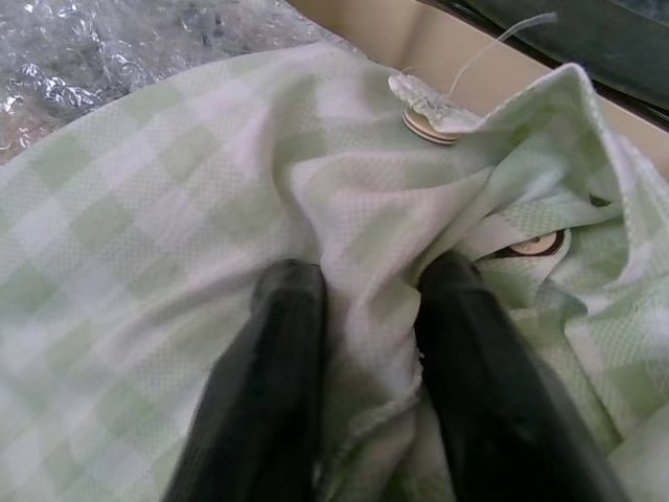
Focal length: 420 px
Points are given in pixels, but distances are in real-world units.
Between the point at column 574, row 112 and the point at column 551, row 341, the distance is 4.9 cm.
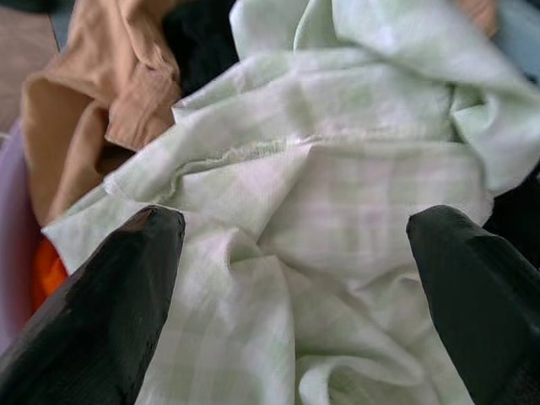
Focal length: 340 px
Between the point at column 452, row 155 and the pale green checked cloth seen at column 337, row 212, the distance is 5.6 cm.
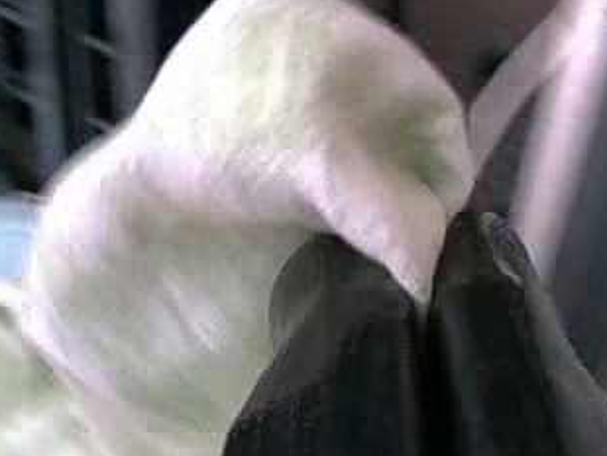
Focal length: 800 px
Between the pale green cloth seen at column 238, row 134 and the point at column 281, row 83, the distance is 0.7 cm.
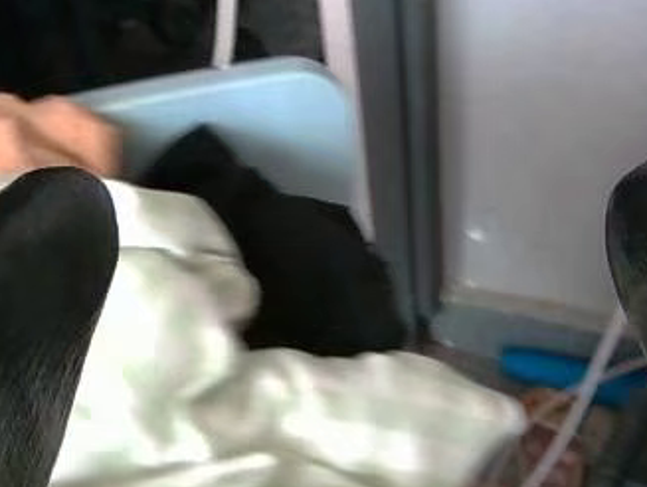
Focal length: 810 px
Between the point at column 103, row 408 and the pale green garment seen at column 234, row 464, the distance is 5.5 cm.
